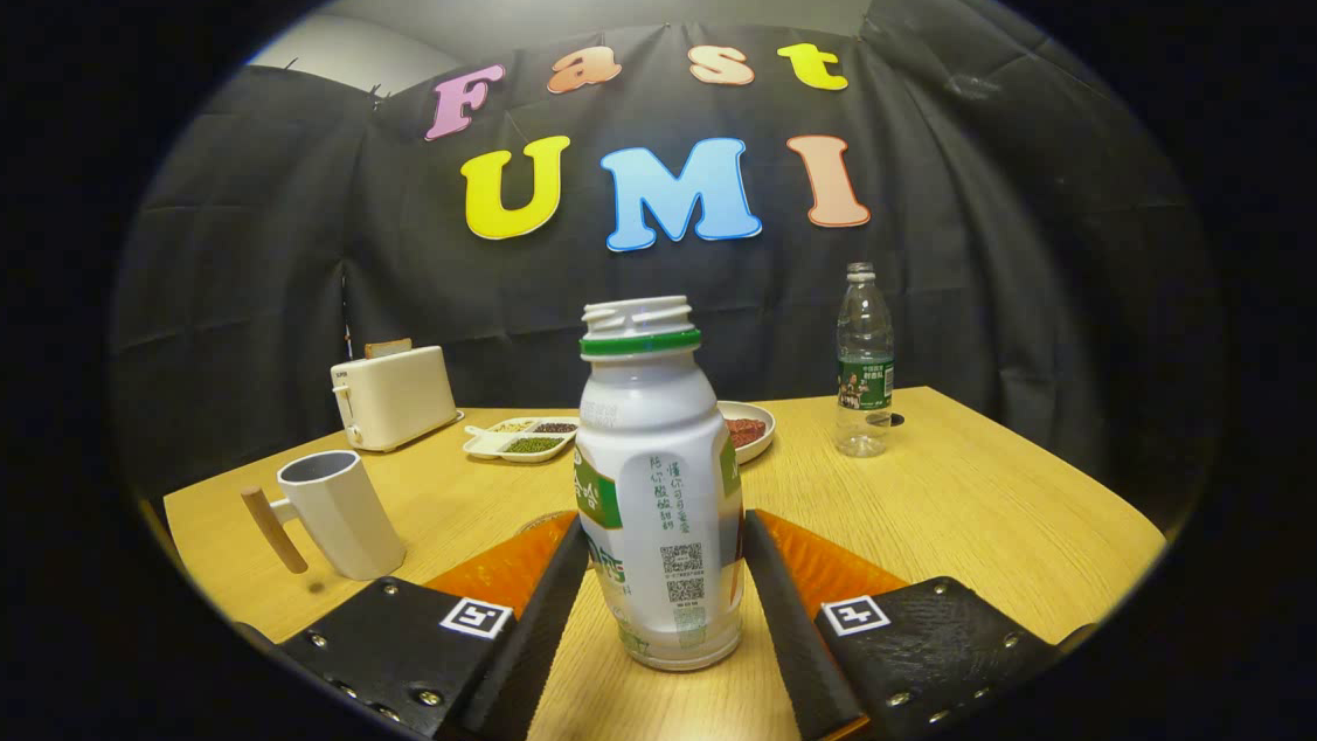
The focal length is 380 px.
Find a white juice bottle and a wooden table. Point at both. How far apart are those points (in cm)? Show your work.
White juice bottle: pixel (662, 493), depth ≈ 10.6 cm
Wooden table: pixel (965, 518), depth ≈ 20.1 cm
Difference across the image ≈ 23.9 cm
Depth difference = 20.1 - 10.6 = 9.5 cm
Total distance = √(difference across the image² + depth difference²) = √(23.9² + 9.5²) = 25.7 cm
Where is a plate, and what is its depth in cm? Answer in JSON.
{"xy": [754, 428], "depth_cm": 45.5}
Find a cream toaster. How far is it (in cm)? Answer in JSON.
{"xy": [394, 397], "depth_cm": 55.7}
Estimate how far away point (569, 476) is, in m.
0.395
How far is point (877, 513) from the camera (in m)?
0.245
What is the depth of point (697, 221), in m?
0.824
